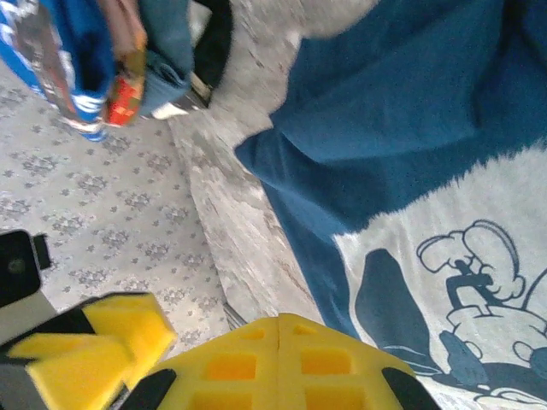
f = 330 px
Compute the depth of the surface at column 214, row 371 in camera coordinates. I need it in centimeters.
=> 7.2 centimeters or so.
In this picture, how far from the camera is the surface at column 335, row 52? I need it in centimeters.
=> 20.8 centimeters or so.
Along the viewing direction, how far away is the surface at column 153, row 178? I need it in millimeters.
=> Maybe 679 millimeters.
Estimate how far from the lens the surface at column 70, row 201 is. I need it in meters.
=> 0.608 meters.
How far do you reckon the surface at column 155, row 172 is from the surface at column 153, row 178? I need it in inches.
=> roughly 0.6 inches
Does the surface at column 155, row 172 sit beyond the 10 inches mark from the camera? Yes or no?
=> Yes.
